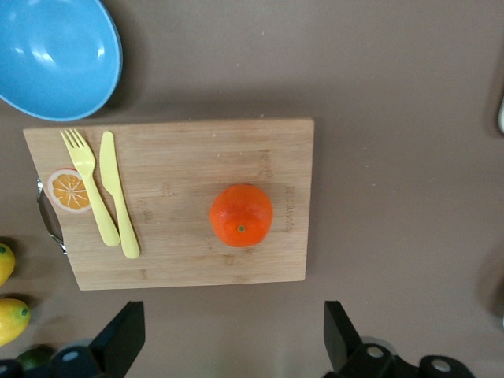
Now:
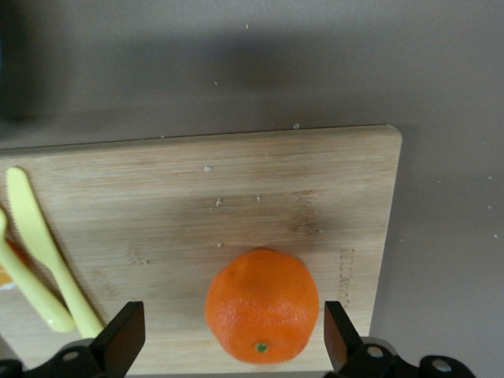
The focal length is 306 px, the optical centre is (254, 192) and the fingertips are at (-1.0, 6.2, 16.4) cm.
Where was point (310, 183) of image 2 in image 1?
[268, 145]
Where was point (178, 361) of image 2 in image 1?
[183, 274]
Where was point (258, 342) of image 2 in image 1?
[240, 225]
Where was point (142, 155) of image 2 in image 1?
[180, 126]
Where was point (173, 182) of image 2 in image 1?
[195, 142]
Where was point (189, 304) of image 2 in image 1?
[195, 226]
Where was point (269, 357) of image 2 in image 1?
[246, 236]
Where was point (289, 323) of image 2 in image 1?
[257, 214]
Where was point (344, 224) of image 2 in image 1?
[287, 170]
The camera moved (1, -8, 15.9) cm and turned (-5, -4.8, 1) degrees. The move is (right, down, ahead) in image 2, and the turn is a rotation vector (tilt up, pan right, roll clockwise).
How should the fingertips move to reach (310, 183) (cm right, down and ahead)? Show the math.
Same point in image 1: (268, 145)
Lens distortion: small
Without the rotation = (268, 145) rotated by (5, 4.8, -1) degrees = (293, 116)
Parallax in y = 116 - 183 = -67 px
Pixels from centre = 116 - 192 = -76 px
Depth = (focal length × move down - pixels from centre × move ahead) / parallax = (306 × (-8) - (-76) × 15.9) / (-67) = (-2448 - (-1208.4)) / (-67) = -1239.6 / (-67) = 18.5 cm
Right of the camera = (x - centre x) × depth / focal length = (310 - 254) × 18.5 / 306 = 3.4 cm
Down from the camera = (y - centre y) × depth / focal length = (183 - 192) × 18.5 / 306 = -0.5 cm
Offset = (right, down, depth) - fingertips = (3.4, -0.5, 18.5) - (-1.0, 6.2, 16.4) = (4.4, -6.7, 2.1) cm
Between the fingers? no
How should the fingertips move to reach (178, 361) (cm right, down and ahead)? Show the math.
Same point in image 1: (183, 274)
Lens distortion: small
Without the rotation = (183, 274) rotated by (5, 4.8, -1) degrees = (212, 246)
Parallax in y = 246 - 361 = -115 px
Pixels from centre = 246 - 192 = 54 px
Depth = (focal length × move down - pixels from centre × move ahead) / parallax = (306 × (-8) - 54 × 15.9) / (-115) = (-2448 - 858.6) / (-115) = -3306.6 / (-115) = 28.8 cm
Right of the camera = (x - centre x) × depth / focal length = (178 - 254) × 28.8 / 306 = -7.2 cm
Down from the camera = (y - centre y) × depth / focal length = (361 - 192) × 28.8 / 306 = 15.9 cm
Offset = (right, down, depth) - fingertips = (-7.2, 15.9, 28.8) - (-1.0, 6.2, 16.4) = (-6.2, 9.7, 12.4) cm
Between the fingers? no
